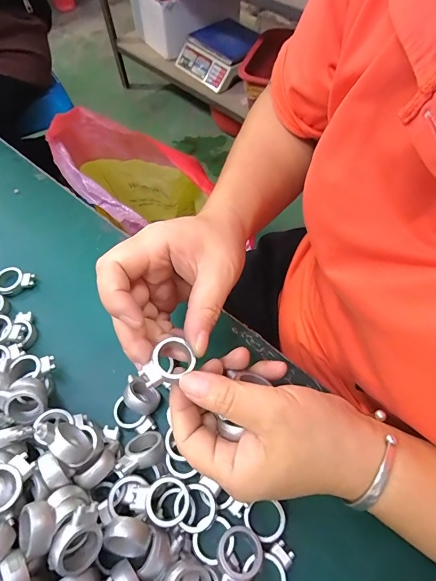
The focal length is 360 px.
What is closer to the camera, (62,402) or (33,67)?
(62,402)

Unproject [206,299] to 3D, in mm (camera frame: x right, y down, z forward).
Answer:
(-7, 5, 221)

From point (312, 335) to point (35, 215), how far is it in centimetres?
31.5

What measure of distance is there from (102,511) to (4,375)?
4.67 inches

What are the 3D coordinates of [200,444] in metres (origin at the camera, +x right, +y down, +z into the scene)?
(-0.010, 0.086, 0.200)

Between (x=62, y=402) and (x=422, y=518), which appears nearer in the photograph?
(x=422, y=518)

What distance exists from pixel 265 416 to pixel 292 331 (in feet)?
0.66

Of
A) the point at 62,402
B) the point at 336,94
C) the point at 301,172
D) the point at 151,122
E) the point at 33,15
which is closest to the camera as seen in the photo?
the point at 336,94

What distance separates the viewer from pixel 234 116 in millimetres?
1381

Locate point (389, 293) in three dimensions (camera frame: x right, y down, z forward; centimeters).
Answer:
(10.1, 0.2, 21.0)

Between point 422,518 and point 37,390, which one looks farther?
point 37,390

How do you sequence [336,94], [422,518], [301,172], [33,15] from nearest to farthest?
[422,518] < [336,94] < [301,172] < [33,15]

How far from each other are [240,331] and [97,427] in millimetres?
130

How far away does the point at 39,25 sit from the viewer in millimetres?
828

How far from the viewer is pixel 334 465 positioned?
7.06 inches

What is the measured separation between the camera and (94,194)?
571 millimetres

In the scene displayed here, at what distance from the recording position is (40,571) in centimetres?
19.6

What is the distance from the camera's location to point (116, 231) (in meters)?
0.36

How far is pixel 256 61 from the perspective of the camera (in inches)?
45.39

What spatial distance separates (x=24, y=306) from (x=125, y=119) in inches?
62.11

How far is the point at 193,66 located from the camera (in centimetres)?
136.8

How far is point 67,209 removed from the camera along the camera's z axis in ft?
1.25

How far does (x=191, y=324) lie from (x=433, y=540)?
0.537 ft
